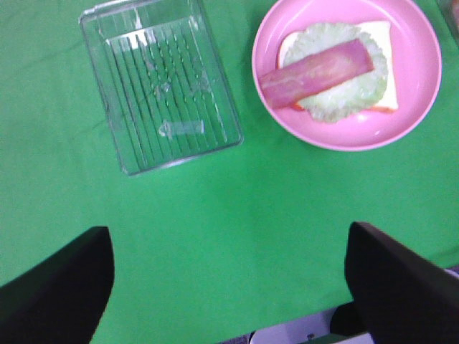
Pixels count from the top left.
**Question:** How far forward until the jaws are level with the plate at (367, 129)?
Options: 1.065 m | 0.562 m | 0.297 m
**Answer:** 0.297 m

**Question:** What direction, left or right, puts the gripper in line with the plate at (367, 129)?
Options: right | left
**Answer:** right

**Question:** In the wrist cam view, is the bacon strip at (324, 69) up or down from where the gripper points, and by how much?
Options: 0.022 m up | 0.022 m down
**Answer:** 0.022 m up

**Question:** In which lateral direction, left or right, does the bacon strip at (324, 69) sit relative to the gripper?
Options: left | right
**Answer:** right

